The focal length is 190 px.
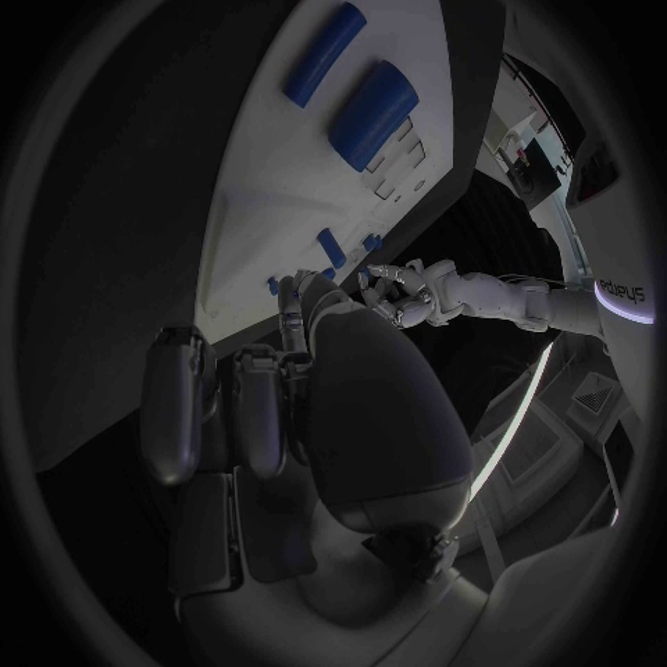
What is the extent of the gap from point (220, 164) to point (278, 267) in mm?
115

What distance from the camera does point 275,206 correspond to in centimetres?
12.5

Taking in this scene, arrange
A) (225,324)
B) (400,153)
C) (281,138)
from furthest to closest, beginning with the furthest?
1. (225,324)
2. (400,153)
3. (281,138)

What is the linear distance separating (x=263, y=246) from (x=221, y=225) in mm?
50

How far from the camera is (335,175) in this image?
153 mm

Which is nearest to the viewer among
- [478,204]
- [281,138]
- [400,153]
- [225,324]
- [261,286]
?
[281,138]

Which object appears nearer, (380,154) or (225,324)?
(380,154)

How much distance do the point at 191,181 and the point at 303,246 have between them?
130mm

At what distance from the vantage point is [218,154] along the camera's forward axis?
82 millimetres

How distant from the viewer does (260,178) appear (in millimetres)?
110

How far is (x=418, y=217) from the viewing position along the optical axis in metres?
0.454

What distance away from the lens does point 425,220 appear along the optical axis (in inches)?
21.03

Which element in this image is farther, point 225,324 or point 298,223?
point 225,324

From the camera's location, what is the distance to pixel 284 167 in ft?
0.374

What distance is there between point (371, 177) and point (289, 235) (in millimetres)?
96

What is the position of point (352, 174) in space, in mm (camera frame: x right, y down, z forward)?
(25, -128, 164)

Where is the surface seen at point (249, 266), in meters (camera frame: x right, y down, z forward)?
(-0.072, -0.048, 0.159)

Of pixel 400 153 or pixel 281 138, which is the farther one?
pixel 400 153

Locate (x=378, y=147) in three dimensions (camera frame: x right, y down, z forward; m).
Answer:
(0.035, -0.103, 0.104)

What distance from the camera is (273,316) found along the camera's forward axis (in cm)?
37.3

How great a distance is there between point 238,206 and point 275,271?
10.2cm

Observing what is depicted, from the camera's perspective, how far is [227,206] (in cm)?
9.6
